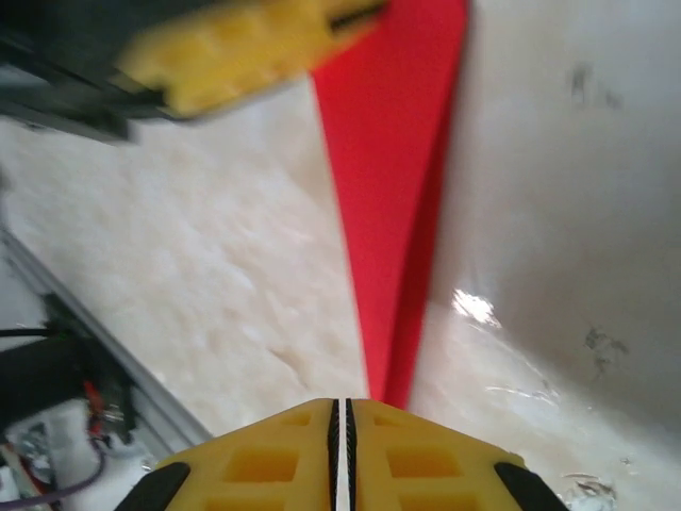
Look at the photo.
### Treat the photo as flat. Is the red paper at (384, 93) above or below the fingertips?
above

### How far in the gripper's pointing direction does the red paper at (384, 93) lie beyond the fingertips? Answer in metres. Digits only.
0.054

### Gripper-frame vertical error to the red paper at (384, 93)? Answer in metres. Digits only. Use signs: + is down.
-0.064

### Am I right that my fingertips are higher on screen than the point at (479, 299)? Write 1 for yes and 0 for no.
0

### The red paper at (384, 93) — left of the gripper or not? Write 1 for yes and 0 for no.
0

